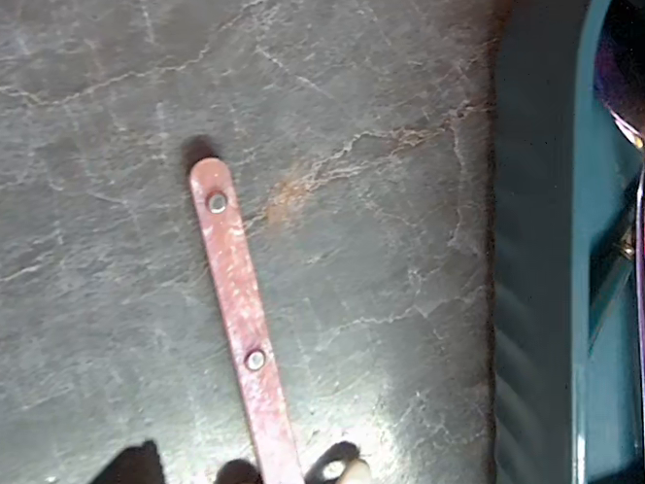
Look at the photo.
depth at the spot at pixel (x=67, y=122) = 18.9 cm
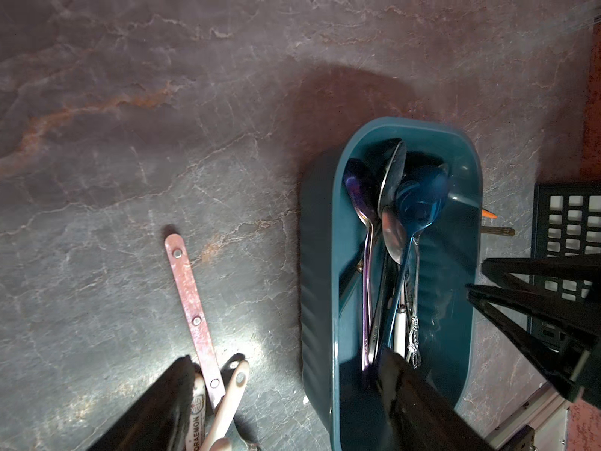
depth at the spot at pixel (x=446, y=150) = 22.4 cm
